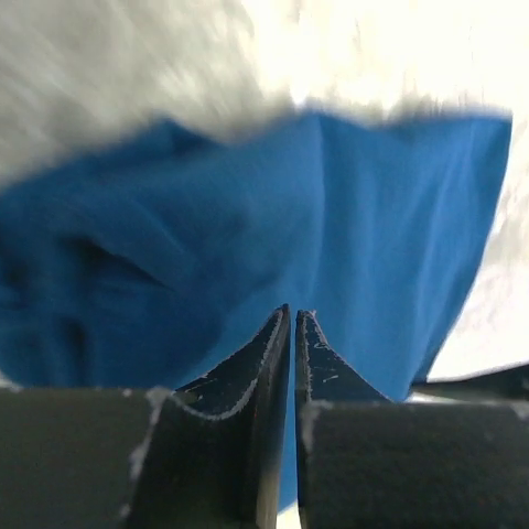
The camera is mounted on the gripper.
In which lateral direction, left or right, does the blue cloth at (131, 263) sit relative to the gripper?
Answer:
Left
